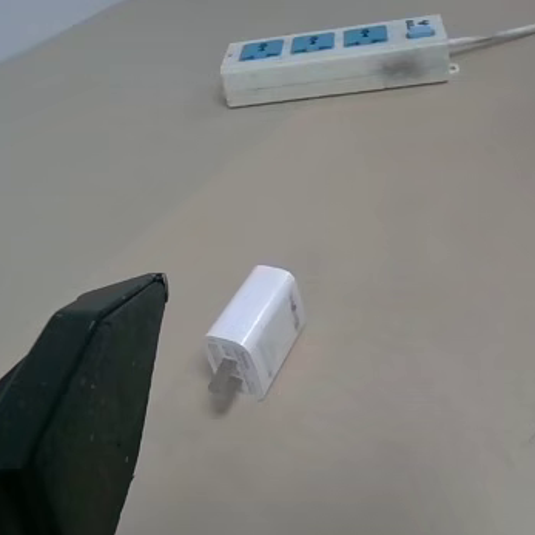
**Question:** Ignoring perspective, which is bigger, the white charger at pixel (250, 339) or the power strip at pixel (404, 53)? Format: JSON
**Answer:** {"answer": "power strip"}

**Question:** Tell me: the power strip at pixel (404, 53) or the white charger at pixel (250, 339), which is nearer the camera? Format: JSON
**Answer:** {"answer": "white charger"}

